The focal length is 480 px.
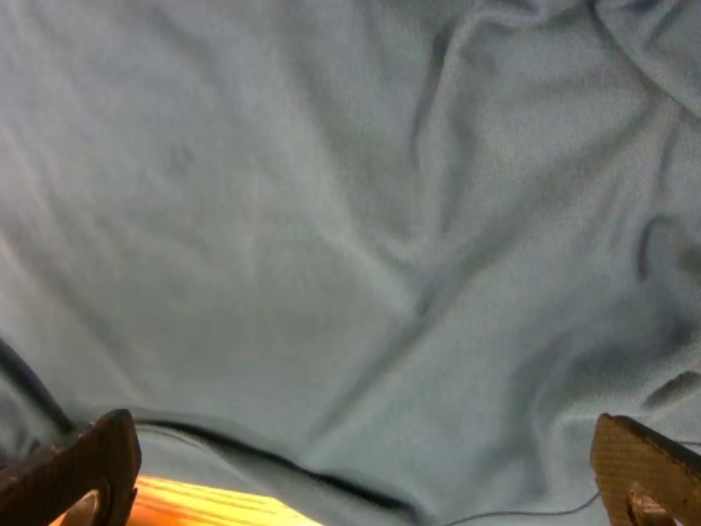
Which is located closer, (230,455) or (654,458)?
(654,458)

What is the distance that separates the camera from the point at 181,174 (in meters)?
0.303

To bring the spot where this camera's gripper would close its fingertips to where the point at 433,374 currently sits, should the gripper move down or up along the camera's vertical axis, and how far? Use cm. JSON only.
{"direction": "down", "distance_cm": 2.9}

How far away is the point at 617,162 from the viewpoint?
0.684ft

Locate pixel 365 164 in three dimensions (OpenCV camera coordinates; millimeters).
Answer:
(9, -53, 255)

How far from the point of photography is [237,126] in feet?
0.918

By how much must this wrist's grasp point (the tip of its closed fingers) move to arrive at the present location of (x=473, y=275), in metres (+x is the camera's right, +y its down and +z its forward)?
(0.060, -0.028, 0.149)

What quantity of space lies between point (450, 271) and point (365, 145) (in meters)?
0.081

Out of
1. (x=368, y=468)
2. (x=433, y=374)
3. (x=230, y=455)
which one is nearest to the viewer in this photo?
(x=433, y=374)

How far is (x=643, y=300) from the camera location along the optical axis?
21.1 cm

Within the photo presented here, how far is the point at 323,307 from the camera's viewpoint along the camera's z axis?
0.938 feet

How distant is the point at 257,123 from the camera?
0.900 ft

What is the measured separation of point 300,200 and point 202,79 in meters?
0.093

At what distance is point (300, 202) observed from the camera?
0.276 meters

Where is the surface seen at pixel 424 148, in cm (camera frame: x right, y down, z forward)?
(3.8, -5.9, 24.1)

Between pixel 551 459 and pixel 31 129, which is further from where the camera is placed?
pixel 31 129

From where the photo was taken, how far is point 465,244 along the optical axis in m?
0.243

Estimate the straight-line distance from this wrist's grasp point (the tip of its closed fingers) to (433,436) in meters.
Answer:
0.198

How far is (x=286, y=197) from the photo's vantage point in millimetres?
278

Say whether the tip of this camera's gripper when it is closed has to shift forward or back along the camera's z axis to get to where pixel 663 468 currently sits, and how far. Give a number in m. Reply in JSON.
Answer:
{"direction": "back", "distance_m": 0.024}

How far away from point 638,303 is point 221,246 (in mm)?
236

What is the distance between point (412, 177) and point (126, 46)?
7.81 inches

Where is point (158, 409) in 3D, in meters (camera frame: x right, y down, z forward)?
(-0.144, 0.111, 0.364)

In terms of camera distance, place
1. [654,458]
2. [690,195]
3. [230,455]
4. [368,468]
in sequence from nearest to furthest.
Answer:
[654,458], [690,195], [368,468], [230,455]

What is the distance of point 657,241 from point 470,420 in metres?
0.135

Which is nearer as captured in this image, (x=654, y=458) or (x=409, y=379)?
(x=654, y=458)
